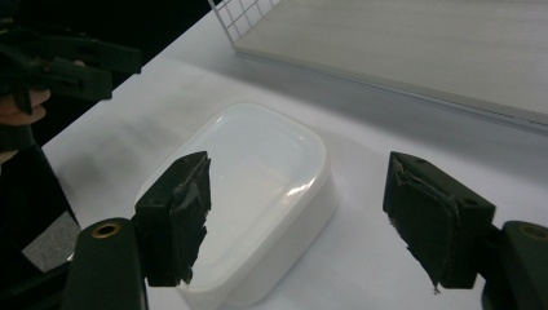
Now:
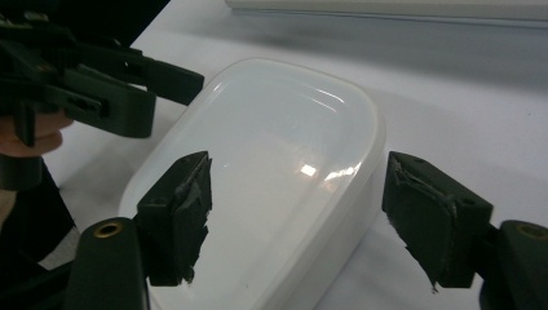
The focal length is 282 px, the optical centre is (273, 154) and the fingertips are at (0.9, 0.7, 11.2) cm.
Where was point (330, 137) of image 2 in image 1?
[294, 164]
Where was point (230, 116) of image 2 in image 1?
[227, 143]
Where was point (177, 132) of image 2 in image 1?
[184, 150]
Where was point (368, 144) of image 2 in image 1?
[318, 170]
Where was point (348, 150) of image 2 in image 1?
[304, 174]
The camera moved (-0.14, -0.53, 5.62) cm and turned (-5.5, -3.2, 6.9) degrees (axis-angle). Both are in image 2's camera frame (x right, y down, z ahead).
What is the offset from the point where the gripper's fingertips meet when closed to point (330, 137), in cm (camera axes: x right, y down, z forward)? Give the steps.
Match in image 1: (294, 164)
Lens distortion: small
With the camera's turn undone = (294, 164) rotated by (5.5, 3.2, -6.9) degrees = (309, 133)
Disparity in x = 309 − 330 = -21 px
Pixels from centre = 309 − 273 = 36 px
Depth = (focal length × move right − pixels from centre × move ahead) ÷ disparity = (282 × (-0.14) − 36 × 5.62) ÷ (-21) = (-39.48 − 202.32) ÷ (-21) = -241.8 ÷ (-21) = 11.5 cm
Right of the camera = (x − centre x) × depth ÷ focal length = (330 − 273) × 11.5 ÷ 282 = 2.3 cm
Down from the camera = (y − centre y) × depth ÷ focal length = (137 − 154) × 11.5 ÷ 282 = -0.7 cm
Offset = (right, down, depth) − fingertips = (2.3, -0.7, 11.5) − (0.9, 0.7, 11.2) = (1.4, -1.4, 0.3) cm
Between the fingers? maybe
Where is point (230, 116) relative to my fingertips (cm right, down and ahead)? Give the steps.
Match in image 1: (227, 143)
Lens distortion: small
With the camera's turn undone = (227, 143) rotated by (5.5, 3.2, -6.9) degrees = (240, 121)
Disparity in x = 240 − 230 = 10 px
Pixels from centre = 240 − 273 = -33 px
Depth = (focal length × move right − pixels from centre × move ahead) ÷ disparity = (282 × (-0.14) − (-33) × 5.62) ÷ 10 = (-39.48 − (-185.46)) ÷ 10 = 145.98 ÷ 10 = 14.6 cm
Right of the camera = (x − centre x) × depth ÷ focal length = (230 − 273) × 14.6 ÷ 282 = -2.2 cm
Down from the camera = (y − centre y) × depth ÷ focal length = (116 − 154) × 14.6 ÷ 282 = -2.0 cm
Offset = (right, down, depth) − fingertips = (-2.2, -2.0, 14.6) − (0.9, 0.7, 11.2) = (-3.1, -2.7, 3.4) cm
Between the fingers? no
